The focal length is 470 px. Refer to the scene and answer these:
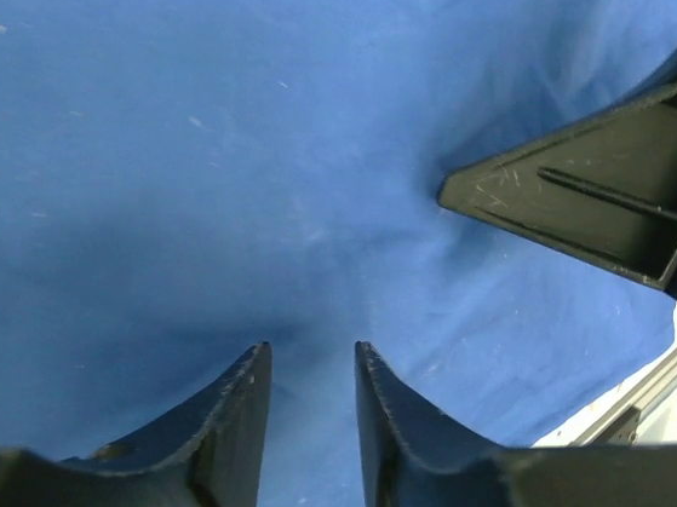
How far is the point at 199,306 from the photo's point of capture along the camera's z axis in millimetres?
159

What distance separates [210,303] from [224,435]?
0.084 meters

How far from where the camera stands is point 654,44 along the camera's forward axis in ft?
0.958

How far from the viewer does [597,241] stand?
0.551ft

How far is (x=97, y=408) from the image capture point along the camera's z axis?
5.81 inches

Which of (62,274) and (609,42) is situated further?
(609,42)

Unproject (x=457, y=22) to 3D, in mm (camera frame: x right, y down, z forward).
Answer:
(48, -94, 194)

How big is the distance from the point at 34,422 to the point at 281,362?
8.3 centimetres

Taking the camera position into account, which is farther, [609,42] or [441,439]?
[609,42]

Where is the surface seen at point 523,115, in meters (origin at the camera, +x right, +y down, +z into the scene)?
(0.092, -0.068, 0.234)

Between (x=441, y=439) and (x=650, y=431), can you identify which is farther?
(x=650, y=431)

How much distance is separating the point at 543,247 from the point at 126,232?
0.786 feet

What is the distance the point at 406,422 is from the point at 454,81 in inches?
6.36

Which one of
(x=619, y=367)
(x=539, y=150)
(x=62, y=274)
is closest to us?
(x=62, y=274)

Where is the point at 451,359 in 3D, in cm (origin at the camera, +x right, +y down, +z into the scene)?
(6.3, 5.9, 26.0)

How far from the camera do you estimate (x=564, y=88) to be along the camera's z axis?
0.815 feet

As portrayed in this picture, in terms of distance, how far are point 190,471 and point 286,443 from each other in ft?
0.474

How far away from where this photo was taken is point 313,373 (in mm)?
196

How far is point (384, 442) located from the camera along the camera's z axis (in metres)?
0.074

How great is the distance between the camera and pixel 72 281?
5.29 inches

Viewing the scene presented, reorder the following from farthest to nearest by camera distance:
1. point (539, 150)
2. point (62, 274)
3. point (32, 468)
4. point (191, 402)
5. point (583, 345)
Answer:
1. point (583, 345)
2. point (539, 150)
3. point (62, 274)
4. point (191, 402)
5. point (32, 468)

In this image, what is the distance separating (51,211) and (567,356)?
0.349 metres

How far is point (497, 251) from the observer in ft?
0.819
